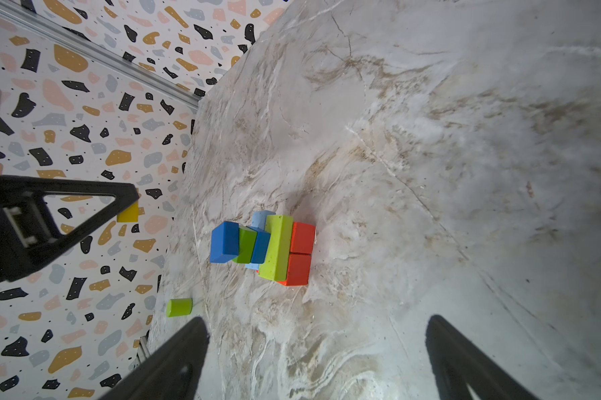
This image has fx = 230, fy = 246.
Operator: How much lateral travel brings the tool tip in line with the lime bar at (x=273, y=268) in cm?
Robot: left: 4.0
Operator: How much farther forward along the gripper's pointing direction is the blue cube at (x=224, y=240) than the fingertips in cm? Leave out the unit.
Robot: 10.5
Operator: how far sideways is the blue cube at (x=224, y=240) from the tool tip
(Unit: cm)
Robot: left: 8.1
Operator: If the hand keeps moving straight where it points, how far until the fingertips are level with the lime bar at (x=273, y=268) in cm? Leave out the unit.
Robot: 10.4
